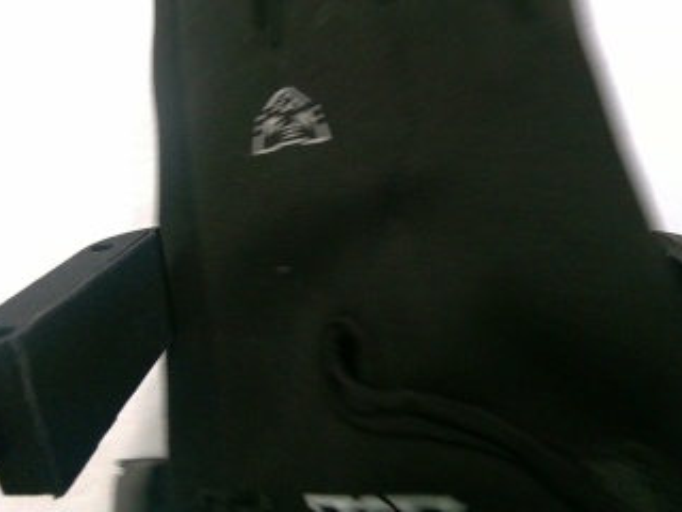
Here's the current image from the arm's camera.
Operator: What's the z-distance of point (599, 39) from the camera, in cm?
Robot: Its depth is about 12.7cm.
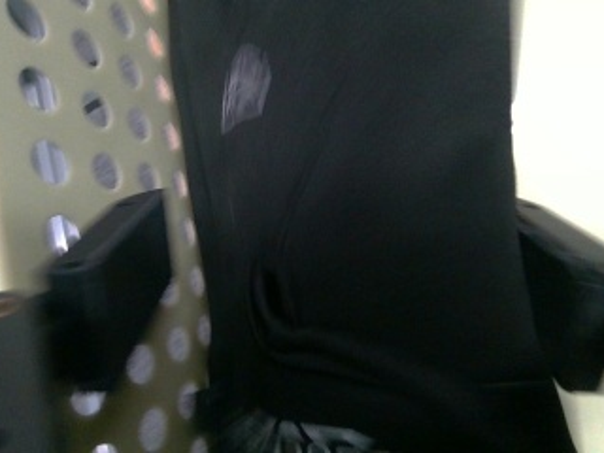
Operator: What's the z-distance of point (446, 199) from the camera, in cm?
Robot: Its depth is about 11.4cm.
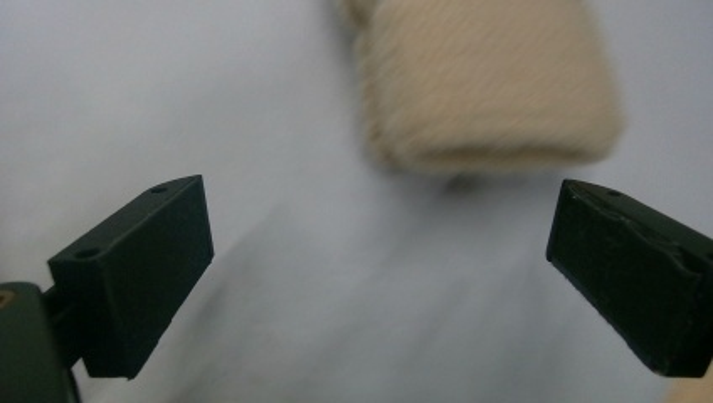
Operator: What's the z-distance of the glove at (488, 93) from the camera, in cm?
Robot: Its depth is about 11.1cm.
